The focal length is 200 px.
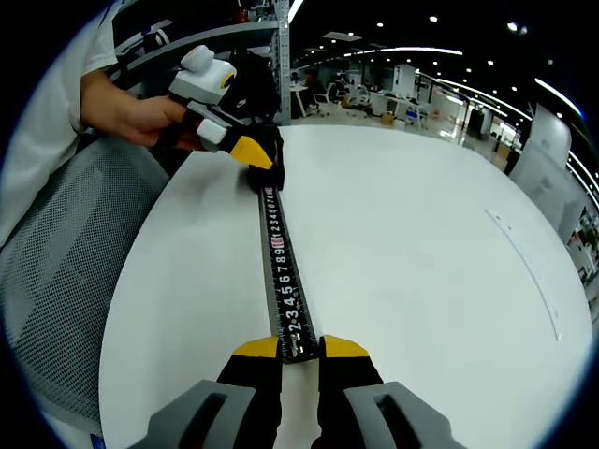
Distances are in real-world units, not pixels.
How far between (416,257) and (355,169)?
20.2cm

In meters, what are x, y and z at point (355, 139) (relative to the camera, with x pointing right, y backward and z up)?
(0.132, -0.451, 0.246)

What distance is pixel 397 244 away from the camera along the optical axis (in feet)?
0.619

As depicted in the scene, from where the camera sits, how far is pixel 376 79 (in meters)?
3.767

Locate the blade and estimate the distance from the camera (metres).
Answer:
[278,262], 0.162 metres

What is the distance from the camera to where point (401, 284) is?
0.154 meters

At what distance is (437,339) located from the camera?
0.383 ft

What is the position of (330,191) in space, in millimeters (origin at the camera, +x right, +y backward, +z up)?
(38, -270, 63)

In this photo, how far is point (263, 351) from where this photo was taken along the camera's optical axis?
8.3 centimetres

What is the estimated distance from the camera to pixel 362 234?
204 mm

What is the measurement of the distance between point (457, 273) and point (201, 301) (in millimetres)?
243

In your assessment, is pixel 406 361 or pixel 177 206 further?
pixel 177 206

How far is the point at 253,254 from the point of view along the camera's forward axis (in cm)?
18.2

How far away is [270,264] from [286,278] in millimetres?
19

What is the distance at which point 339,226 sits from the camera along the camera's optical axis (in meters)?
0.215

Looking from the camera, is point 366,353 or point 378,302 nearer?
point 366,353

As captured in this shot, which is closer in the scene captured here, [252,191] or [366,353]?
[366,353]

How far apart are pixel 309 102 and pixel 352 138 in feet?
14.319
